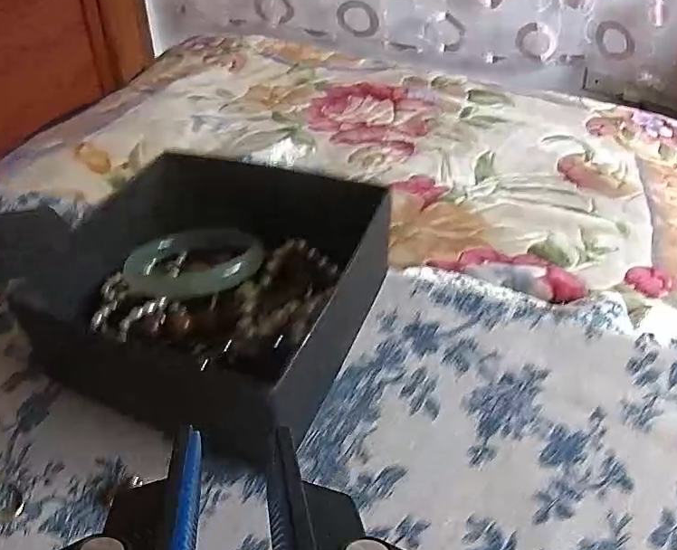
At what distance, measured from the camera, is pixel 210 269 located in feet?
0.86

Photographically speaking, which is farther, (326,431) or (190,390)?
(326,431)

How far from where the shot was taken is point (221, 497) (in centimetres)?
19.6

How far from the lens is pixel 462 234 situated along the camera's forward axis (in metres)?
0.77

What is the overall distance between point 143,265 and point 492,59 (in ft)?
6.21

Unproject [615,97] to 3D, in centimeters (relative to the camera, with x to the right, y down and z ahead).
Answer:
(102.6, -63.9, 177.3)

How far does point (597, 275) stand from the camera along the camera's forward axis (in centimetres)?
71.9

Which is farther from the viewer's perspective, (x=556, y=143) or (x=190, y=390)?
(x=556, y=143)

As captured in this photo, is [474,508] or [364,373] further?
[364,373]

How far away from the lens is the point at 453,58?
1.91m

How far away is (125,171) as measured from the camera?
886 mm

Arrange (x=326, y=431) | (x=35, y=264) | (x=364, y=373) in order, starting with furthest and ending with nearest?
(x=364, y=373) > (x=326, y=431) > (x=35, y=264)

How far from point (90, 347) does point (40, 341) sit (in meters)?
0.04

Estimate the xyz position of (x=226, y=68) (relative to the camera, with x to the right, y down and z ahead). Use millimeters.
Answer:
(-247, -489, 1230)

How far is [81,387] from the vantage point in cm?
22.3

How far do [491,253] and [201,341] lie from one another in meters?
0.58

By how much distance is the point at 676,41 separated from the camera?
1.55 meters

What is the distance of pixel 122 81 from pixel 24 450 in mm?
1315

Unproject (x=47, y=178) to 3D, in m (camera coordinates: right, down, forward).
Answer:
(-0.458, -0.161, 0.795)

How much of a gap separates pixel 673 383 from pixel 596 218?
0.66 metres

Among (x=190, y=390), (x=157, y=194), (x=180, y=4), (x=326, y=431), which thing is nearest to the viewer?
(x=190, y=390)

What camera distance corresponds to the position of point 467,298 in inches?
10.94

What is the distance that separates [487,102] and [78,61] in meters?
0.94
